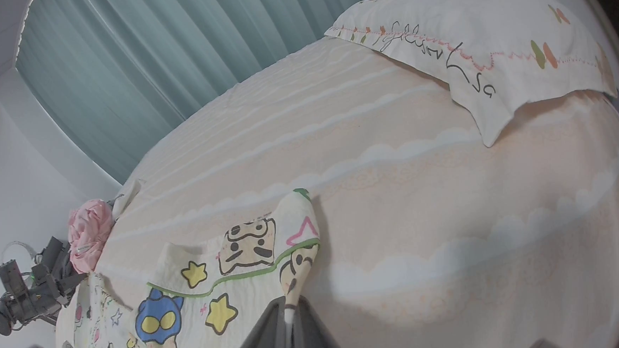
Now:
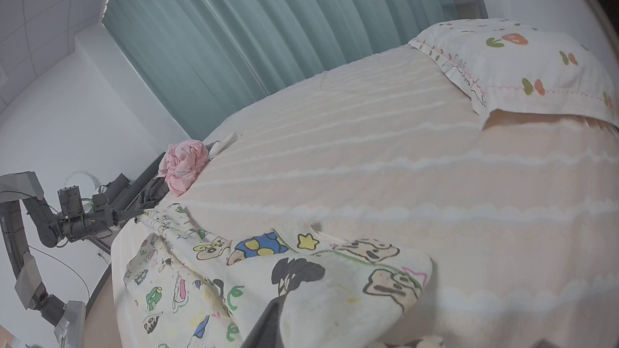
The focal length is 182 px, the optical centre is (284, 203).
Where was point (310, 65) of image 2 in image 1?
[223, 81]
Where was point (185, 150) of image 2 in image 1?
[83, 218]
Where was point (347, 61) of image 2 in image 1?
[261, 68]
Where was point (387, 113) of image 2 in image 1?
[300, 130]
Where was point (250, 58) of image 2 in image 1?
[160, 84]
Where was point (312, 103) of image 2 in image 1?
[213, 129]
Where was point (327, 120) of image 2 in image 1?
[218, 156]
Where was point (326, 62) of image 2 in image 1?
[240, 74]
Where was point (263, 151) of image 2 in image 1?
[148, 218]
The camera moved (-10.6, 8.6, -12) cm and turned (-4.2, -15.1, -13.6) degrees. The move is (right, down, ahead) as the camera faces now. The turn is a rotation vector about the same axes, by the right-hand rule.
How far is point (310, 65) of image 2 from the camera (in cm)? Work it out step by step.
Same point in image 1: (223, 81)
Lens distortion: too large to triangulate
Depth: about 117.2 cm
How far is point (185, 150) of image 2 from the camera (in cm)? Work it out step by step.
Same point in image 1: (83, 218)
Lens distortion: too large to triangulate
Depth: about 64.4 cm
